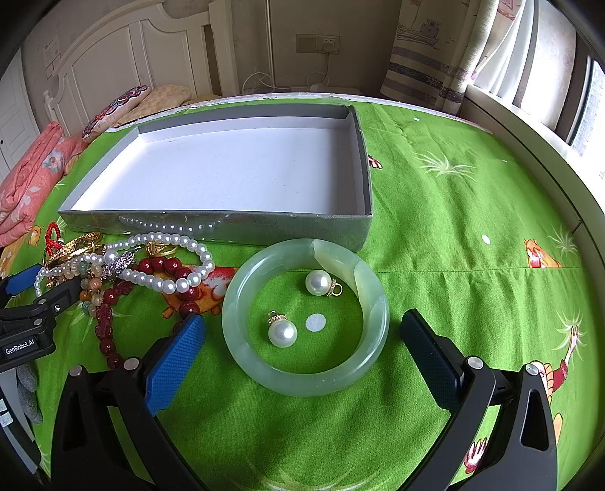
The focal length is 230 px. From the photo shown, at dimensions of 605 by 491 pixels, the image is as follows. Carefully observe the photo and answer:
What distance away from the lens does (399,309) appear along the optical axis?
0.382 ft

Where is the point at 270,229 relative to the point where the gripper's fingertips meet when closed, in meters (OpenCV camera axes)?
(-0.020, -0.048, 0.001)

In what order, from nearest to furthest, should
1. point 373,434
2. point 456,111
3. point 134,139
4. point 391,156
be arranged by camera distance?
1. point 373,434
2. point 391,156
3. point 134,139
4. point 456,111

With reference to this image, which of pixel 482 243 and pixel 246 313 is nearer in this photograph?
pixel 246 313

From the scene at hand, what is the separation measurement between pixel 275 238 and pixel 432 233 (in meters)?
0.11

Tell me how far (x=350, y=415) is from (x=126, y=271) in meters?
0.15

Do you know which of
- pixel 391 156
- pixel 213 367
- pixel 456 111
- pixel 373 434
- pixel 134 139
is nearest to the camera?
pixel 373 434

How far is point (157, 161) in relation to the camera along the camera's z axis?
0.21 meters

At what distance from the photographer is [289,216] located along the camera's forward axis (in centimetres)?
11.9

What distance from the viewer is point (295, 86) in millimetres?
806

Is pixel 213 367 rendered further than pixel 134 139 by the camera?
No

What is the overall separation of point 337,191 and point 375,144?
0.323ft

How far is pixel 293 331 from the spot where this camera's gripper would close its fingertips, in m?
0.03

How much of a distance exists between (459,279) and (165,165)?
28.0 cm

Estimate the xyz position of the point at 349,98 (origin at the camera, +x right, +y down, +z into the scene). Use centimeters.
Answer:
(7.2, -24.6, 31.5)

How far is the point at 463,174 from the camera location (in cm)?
19.4

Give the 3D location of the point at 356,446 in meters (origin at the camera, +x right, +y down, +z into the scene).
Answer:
(0.024, 0.089, 0.076)

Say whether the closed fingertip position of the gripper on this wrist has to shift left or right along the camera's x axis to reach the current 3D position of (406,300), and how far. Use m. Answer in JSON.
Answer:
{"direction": "right", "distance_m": 0.056}

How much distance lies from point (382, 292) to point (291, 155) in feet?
0.49

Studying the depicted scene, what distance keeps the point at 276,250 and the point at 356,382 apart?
0.08 m

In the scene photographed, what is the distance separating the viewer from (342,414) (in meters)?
0.09

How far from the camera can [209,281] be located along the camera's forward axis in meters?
0.13

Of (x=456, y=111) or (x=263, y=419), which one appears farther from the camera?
(x=456, y=111)

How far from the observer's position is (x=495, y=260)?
0.428 ft

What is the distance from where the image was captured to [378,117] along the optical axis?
10.48 inches

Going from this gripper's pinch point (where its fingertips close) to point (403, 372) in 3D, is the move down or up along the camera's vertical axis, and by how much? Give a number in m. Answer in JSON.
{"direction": "down", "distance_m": 0.024}

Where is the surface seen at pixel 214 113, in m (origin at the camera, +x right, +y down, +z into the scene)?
(-0.108, -0.164, 0.230)
